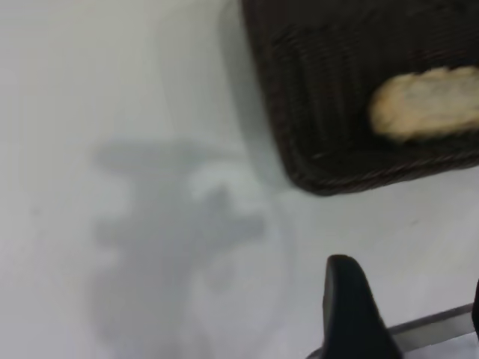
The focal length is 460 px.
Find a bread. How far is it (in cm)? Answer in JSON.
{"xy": [426, 101], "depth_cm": 41.4}
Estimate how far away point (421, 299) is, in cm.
49.1
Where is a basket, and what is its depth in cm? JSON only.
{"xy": [315, 112], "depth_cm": 45.1}
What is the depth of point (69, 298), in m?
0.441
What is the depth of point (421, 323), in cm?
49.1
